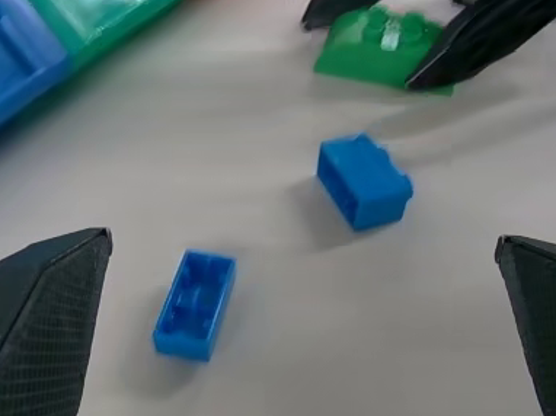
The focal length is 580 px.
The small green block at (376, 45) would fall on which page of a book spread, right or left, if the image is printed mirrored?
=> left
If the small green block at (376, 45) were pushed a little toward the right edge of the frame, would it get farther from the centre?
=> yes
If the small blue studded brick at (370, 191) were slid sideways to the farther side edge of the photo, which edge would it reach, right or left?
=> left
